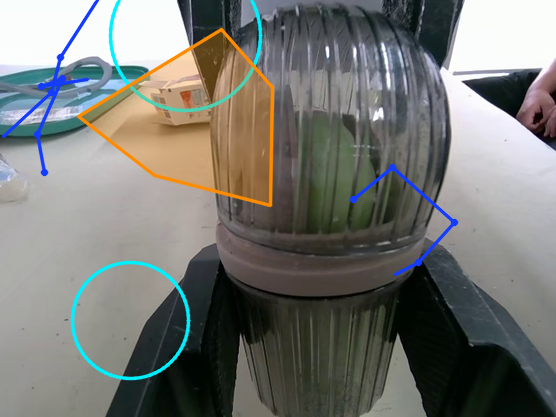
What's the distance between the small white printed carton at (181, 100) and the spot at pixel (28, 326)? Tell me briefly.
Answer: Roughly 223 millimetres in a straight line.
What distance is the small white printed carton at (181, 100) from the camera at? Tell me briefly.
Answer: Depth: 312 millimetres.
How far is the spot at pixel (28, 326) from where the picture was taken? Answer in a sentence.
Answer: It's about 152 millimetres away.
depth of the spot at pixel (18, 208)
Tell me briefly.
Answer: Depth: 233 millimetres.
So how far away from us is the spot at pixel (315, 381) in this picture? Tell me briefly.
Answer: Somewhere near 76 millimetres.
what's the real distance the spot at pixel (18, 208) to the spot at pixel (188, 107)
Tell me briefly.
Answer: About 159 millimetres apart.
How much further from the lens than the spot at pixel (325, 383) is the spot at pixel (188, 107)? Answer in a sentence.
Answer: It's 242 millimetres farther away.
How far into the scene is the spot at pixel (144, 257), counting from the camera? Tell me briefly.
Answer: 184 millimetres.
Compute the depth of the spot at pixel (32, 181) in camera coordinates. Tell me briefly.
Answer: About 264 millimetres.
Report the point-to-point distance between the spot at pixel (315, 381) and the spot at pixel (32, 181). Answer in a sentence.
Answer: That's roughly 282 millimetres.
